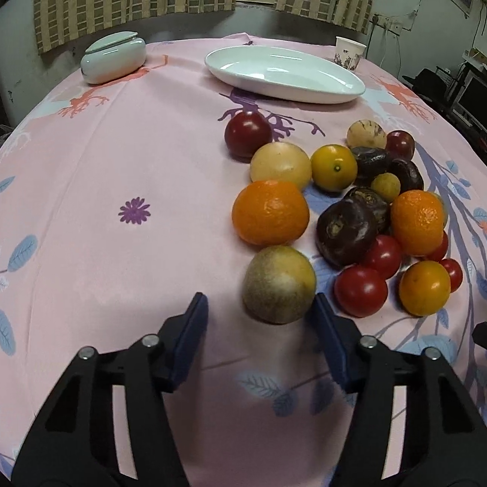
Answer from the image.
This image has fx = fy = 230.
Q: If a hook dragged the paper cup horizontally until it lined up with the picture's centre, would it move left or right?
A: Left
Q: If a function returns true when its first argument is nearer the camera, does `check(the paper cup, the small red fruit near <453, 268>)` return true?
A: No
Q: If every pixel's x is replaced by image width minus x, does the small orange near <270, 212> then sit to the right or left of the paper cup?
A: Right
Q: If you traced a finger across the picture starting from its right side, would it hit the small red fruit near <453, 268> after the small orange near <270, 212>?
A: No
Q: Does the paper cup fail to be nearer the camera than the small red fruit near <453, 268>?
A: Yes
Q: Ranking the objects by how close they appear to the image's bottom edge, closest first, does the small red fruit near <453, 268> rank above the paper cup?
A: Yes
